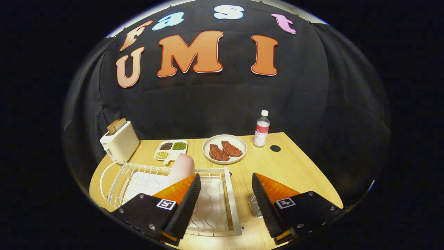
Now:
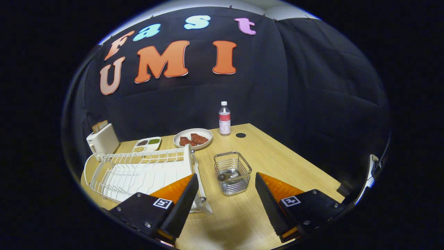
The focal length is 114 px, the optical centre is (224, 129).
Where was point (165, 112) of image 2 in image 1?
[193, 113]
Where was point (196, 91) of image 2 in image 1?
[231, 92]
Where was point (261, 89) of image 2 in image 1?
[300, 95]
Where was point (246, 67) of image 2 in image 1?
[288, 70]
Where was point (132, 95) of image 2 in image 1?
[155, 90]
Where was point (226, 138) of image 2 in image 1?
[260, 150]
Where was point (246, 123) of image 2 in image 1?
[280, 132]
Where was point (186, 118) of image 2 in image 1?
[217, 121]
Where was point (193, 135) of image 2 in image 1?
[225, 144]
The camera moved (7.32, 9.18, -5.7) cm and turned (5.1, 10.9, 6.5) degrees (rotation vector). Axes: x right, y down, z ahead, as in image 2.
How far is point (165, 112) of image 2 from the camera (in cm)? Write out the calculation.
Match in image 1: (193, 113)
Lens distortion: too large to triangulate
Depth ≈ 61.5 cm
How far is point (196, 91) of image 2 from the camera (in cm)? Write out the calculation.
Match in image 1: (231, 92)
Lens distortion: too large to triangulate
Depth ≈ 62.3 cm
